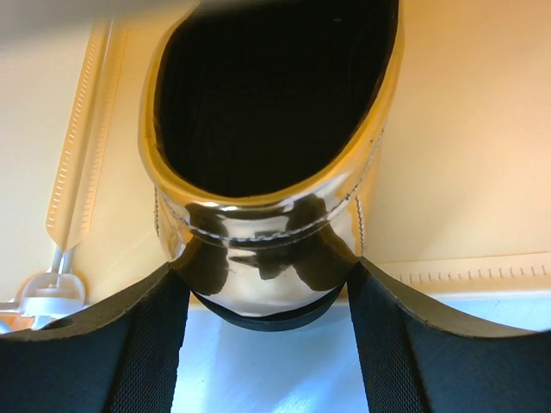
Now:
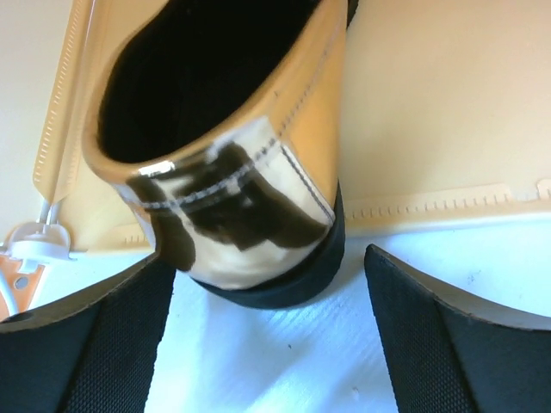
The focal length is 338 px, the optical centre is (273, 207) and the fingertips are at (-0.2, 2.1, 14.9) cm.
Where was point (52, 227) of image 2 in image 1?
[66, 278]
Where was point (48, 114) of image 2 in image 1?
[63, 155]
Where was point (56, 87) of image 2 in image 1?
[71, 125]
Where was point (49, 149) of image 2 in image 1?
[63, 192]
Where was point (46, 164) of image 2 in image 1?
[59, 209]
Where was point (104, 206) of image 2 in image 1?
[123, 254]
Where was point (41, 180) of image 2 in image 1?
[54, 225]
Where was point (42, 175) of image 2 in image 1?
[55, 221]
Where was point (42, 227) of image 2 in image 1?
[56, 279]
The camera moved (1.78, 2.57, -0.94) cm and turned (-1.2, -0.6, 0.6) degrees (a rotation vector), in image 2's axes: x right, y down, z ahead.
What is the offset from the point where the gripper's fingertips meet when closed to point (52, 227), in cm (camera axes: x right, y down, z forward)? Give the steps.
Same point in image 1: (66, 278)
Lens distortion: small
Corrected for the turn = (66, 278) rotated by (1.2, 0.6, -0.6) degrees = (72, 272)
Disparity in y = 272 - 227 = 45 px
Pixels from centre = 272 - 207 = 65 px
Depth = (focal length * move down - pixels from centre * move ahead) / disparity = (338 * 2.57 - 65 * (-0.94)) / 45 = (868.66 - (-61.1)) / 45 = 929.76 / 45 = 20.7 cm
Right of the camera ~ -13.7 cm
Down from the camera ~ 1.3 cm
From the fingertips = (right, down, depth) - fingertips = (-13.7, 1.3, 20.7) - (-0.2, 2.1, 14.9) = (-13.5, -0.8, 5.8) cm
Between the fingers? no
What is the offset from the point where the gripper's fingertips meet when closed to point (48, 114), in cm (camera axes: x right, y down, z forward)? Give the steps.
Same point in image 1: (63, 155)
Lens distortion: small
Corrected for the turn = (63, 155) rotated by (1.2, 0.6, -0.6) degrees = (67, 150)
Disparity in y = 150 - 114 = 36 px
Pixels from centre = 150 - 207 = -57 px
Depth = (focal length * move down - pixels from centre * move ahead) / disparity = (338 * 2.57 - (-57) * (-0.94)) / 36 = (868.66 - 53.58) / 36 = 815.08 / 36 = 22.6 cm
Right of the camera ~ -15.3 cm
Down from the camera ~ -6.3 cm
From the fingertips = (right, down, depth) - fingertips = (-15.3, -6.3, 22.6) - (-0.2, 2.1, 14.9) = (-15.1, -8.4, 7.7) cm
Between the fingers? no
